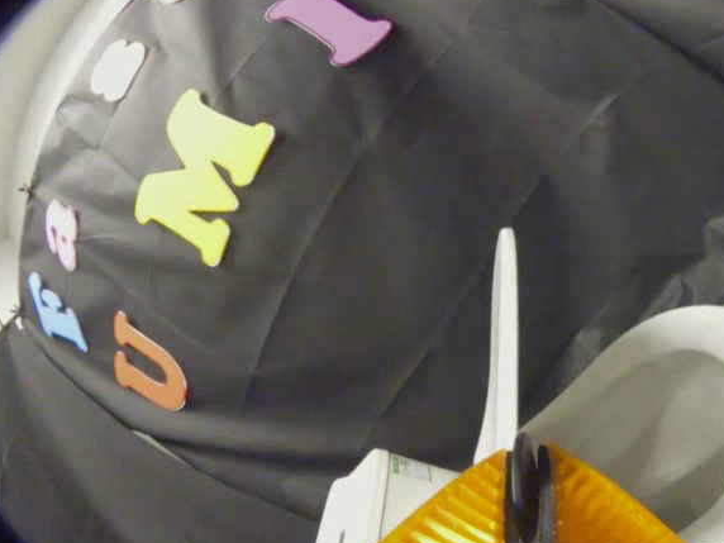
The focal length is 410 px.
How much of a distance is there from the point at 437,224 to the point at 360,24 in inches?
23.55

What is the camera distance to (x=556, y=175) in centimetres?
85.0

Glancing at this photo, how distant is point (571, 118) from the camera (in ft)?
2.543

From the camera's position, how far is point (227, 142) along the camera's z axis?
0.941 meters

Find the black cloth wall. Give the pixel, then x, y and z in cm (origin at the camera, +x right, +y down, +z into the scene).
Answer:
[468, 147], at (22.3, -32.5, 86.8)

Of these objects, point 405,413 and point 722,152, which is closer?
point 722,152

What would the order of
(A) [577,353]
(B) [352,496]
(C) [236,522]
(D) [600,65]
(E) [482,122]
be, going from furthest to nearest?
(C) [236,522]
(A) [577,353]
(E) [482,122]
(D) [600,65]
(B) [352,496]

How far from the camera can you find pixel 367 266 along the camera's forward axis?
0.989m

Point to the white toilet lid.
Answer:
[504, 336]

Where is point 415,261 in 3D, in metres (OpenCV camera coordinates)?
(0.128, -0.027, 0.969)

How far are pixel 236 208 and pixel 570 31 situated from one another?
2.927 feet

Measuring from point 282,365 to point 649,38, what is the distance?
1279 millimetres

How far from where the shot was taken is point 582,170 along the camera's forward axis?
0.821 m

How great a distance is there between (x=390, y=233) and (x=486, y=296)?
0.977ft

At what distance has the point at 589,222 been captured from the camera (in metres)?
0.870

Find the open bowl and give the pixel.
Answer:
[672, 438]

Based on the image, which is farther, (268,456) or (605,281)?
(268,456)

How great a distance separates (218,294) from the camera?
1.074 metres

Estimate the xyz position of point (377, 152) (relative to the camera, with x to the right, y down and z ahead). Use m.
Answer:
(0.019, -0.306, 0.900)

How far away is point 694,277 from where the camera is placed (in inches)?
31.81
